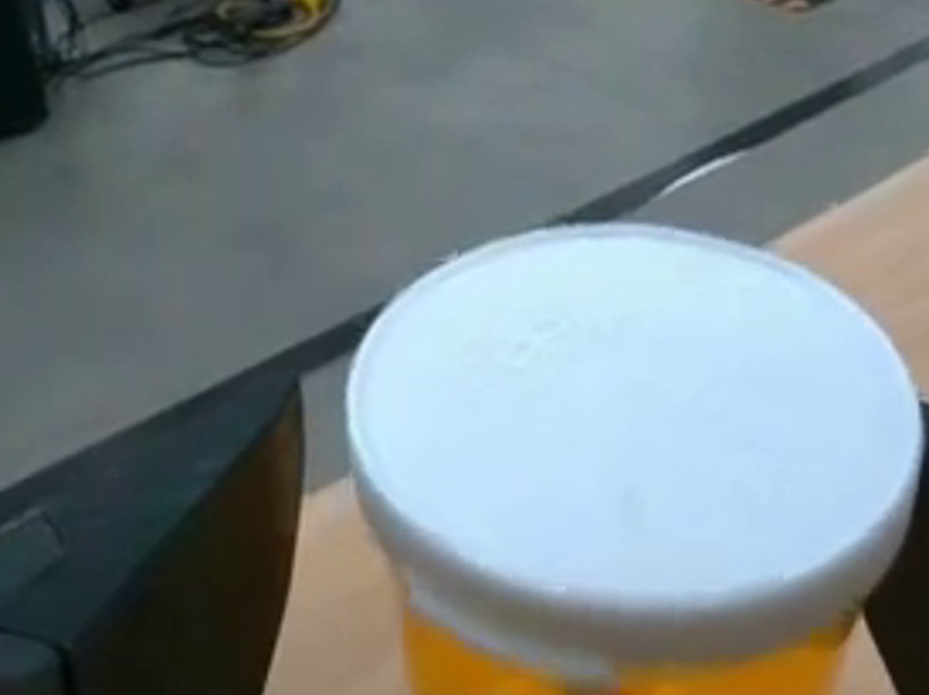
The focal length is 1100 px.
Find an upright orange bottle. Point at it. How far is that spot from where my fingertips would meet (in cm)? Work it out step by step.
Where the fingertips would meet: at (569, 422), depth ≈ 11.0 cm
Upright orange bottle: at (628, 544), depth ≈ 8.0 cm
Ahead = object depth − fingertip depth = 8.0 − 11.0 = -3.0 cm
Right of the fingertips ≈ 0.2 cm
Down from the fingertips ≈ 0.4 cm
Total distance = √(ahead² + right² + down²) = √((-3.0)² + 0.2² + 0.4²) = 3.0 cm
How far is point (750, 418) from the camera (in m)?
0.087
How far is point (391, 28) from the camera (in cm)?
274.5
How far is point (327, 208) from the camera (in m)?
2.090
